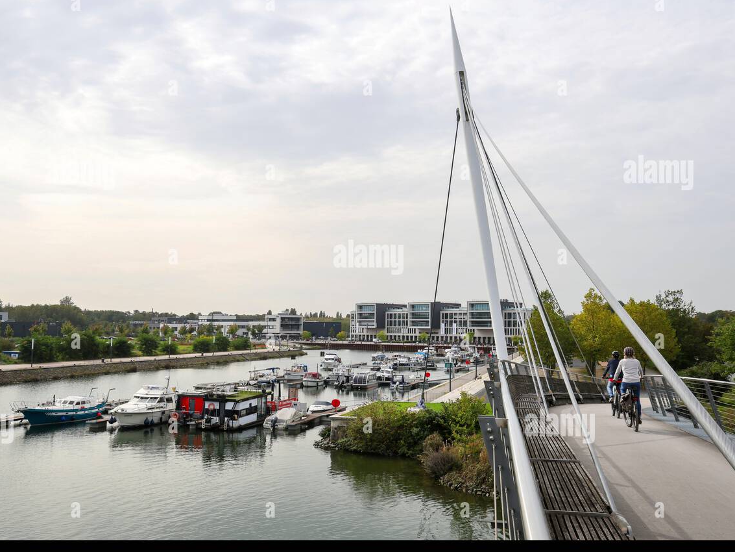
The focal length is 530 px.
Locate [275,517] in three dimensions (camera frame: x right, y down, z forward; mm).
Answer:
(-3328, 8716, 19129)

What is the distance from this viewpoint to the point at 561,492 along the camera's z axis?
18.2 ft

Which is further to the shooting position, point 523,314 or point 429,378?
point 429,378

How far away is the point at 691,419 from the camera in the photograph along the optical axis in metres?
11.6

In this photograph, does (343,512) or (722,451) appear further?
(343,512)

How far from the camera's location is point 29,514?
65.0ft

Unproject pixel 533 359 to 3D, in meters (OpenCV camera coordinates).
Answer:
(2.76, 1.39, 8.84)

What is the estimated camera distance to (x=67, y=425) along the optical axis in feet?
120

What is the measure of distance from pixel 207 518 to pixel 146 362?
61576mm

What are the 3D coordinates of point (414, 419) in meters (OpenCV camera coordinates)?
(2.51, 7.62, 28.14)

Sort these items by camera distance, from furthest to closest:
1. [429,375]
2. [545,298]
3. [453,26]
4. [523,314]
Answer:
[429,375] > [545,298] > [453,26] > [523,314]

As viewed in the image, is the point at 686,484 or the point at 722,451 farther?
the point at 686,484

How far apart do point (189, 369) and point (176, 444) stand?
48823 mm

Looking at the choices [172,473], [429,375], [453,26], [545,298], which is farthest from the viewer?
[429,375]

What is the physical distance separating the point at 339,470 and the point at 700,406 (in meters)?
24.7

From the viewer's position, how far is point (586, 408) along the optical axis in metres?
13.9

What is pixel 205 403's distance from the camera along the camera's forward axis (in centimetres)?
3683

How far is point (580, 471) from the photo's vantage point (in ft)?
21.3

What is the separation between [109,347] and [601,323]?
6716cm

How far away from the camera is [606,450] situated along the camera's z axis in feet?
27.5

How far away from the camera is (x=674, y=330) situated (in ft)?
136

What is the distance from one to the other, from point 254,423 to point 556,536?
35124 mm

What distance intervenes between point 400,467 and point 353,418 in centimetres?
535
